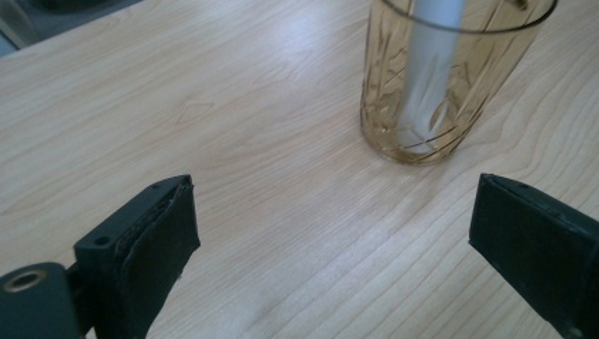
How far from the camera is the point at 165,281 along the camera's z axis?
0.08 metres

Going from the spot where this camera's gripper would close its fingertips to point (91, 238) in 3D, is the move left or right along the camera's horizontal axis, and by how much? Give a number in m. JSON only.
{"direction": "left", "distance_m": 0.051}

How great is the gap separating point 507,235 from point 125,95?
0.28 meters

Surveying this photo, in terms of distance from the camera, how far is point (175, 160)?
21.7 cm

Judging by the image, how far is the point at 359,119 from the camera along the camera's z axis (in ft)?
0.75

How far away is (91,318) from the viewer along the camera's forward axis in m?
0.06

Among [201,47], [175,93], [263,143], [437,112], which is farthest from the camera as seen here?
[201,47]

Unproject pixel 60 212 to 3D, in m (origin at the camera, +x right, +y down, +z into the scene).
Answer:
(-0.158, 0.028, 0.200)

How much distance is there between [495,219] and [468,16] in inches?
5.71

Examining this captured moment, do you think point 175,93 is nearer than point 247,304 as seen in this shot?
No

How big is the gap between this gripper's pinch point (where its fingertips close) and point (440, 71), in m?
0.08

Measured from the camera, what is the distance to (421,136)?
0.18 meters

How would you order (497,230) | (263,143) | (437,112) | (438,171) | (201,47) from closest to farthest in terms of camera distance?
1. (497,230)
2. (437,112)
3. (438,171)
4. (263,143)
5. (201,47)

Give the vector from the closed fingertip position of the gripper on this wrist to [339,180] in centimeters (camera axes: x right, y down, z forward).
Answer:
(1.7, -0.1, 8.8)

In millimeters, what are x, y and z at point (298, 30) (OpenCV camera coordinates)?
(-1, -132, 289)

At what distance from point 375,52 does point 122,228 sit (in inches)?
5.51

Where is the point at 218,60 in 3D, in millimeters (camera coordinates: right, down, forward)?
(-73, -98, 272)

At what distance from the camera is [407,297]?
0.16 m

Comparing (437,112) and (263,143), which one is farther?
(263,143)

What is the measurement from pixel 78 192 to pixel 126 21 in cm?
20.0

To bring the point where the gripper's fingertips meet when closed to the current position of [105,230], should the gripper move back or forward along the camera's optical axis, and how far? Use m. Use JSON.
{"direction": "back", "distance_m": 0.051}

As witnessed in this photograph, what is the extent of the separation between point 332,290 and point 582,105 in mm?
227

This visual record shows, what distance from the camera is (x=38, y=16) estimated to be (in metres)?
1.44

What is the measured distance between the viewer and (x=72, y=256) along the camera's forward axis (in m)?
0.18

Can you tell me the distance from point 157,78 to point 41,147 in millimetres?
101

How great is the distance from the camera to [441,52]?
0.419 ft

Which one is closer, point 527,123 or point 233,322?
point 233,322
